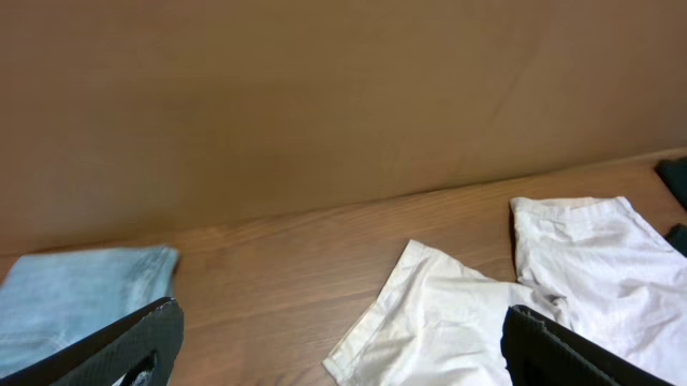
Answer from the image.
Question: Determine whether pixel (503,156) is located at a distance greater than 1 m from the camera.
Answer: No

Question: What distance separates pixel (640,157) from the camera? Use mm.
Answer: 764 mm

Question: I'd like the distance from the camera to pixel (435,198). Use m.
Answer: 0.670 m

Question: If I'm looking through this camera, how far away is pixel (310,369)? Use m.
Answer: 0.492 m

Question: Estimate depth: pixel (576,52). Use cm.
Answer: 42.8 cm

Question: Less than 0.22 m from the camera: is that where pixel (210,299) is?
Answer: No

